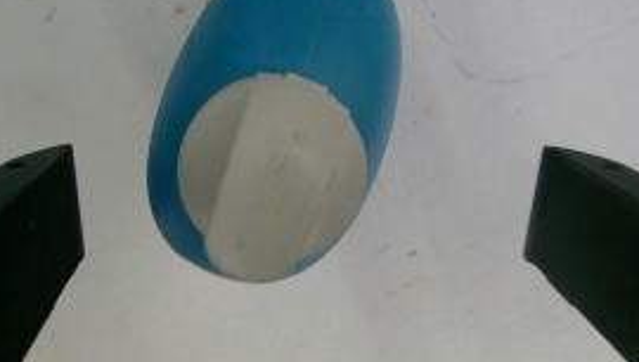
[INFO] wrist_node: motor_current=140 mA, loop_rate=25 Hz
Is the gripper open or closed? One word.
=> Open
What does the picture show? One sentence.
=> The picture shows a blue, bottle-like object with a whitish cap between two dark gripper fingers, over a pale surface.
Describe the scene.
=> A blue object with a rounded, off-white end sits on a pale surface marked with small smudges and a faint line. Two black gripper fingers reach in from the left and right edges.
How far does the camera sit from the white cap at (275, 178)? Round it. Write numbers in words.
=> eight centimetres
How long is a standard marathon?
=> About 42.2 kilometres
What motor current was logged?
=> The logged motor current was 140 mA.
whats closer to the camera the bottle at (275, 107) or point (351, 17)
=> the bottle at (275, 107)
